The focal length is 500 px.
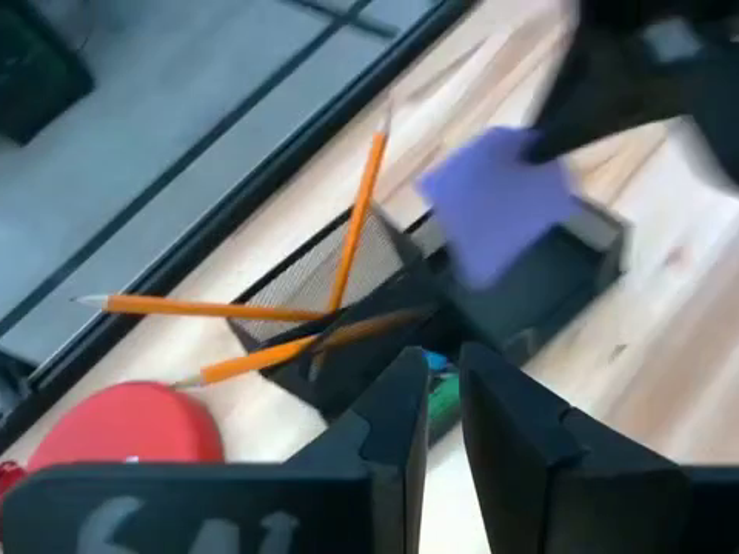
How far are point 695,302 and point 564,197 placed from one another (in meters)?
0.114

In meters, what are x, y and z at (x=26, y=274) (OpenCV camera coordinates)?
(-1.254, -0.008, 1.896)

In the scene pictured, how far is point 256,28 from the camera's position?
7.436 feet

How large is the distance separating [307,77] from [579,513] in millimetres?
2095

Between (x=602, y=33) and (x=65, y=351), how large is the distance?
0.434 m

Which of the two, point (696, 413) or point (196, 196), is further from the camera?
point (196, 196)

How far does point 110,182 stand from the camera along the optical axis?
2.021m

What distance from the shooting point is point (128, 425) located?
34.7 centimetres

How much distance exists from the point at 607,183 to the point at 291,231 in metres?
0.251

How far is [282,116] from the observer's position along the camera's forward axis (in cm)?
189.3

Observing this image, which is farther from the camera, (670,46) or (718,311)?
(718,311)

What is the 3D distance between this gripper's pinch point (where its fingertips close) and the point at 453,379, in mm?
202

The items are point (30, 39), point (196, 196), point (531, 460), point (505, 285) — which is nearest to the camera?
point (531, 460)

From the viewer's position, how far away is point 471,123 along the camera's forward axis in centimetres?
42.4

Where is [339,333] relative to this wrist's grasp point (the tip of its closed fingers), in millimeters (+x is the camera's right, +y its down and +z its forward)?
(-33, 10, 159)

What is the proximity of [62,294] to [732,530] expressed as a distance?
80.73 inches

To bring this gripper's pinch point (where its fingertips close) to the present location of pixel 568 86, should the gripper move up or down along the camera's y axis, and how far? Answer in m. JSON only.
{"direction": "up", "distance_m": 0.103}

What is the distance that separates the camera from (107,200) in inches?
77.36

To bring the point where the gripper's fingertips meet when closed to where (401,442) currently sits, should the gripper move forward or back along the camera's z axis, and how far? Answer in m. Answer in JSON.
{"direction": "back", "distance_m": 0.044}

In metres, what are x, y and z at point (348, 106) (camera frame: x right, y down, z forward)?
(-0.019, -0.158, 0.467)

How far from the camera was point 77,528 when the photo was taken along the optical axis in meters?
0.037

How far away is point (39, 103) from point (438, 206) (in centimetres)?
268.4

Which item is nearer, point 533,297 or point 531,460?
point 531,460

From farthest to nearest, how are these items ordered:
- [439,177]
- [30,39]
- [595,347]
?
[30,39] → [595,347] → [439,177]

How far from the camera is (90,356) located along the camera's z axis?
16.44 inches

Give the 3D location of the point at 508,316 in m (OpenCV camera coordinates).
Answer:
(0.092, 0.026, 0.322)

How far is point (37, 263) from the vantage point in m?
1.905
